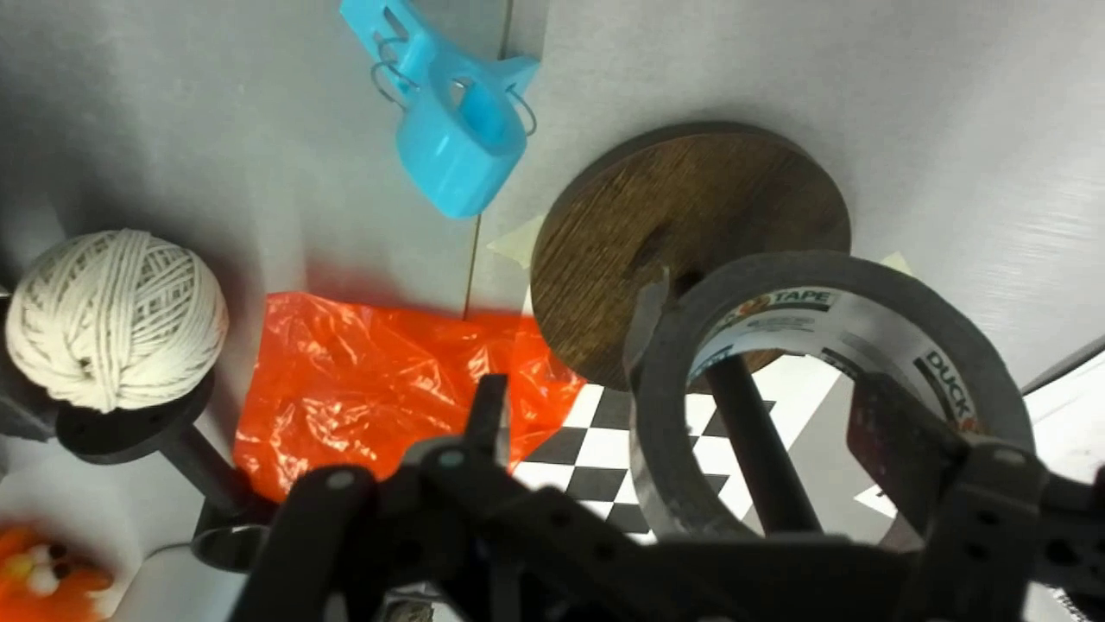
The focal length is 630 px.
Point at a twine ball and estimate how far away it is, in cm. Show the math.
Location: (116, 314)
Opposite edges: (88, 406), (146, 233)
Apparent span = √((146 - 88)² + (406 - 233)²) = 182 px
Physical span ≈ 7.8 cm
Distance = focal length · physical span / apparent span = 630 · 7.8 / 182 = 27.0 cm
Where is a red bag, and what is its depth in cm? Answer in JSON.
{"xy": [366, 372], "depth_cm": 33.7}
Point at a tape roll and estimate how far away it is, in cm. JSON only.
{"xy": [818, 303], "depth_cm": 19.1}
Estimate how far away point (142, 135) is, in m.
0.267
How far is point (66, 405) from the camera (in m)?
0.296
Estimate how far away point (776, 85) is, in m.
0.284
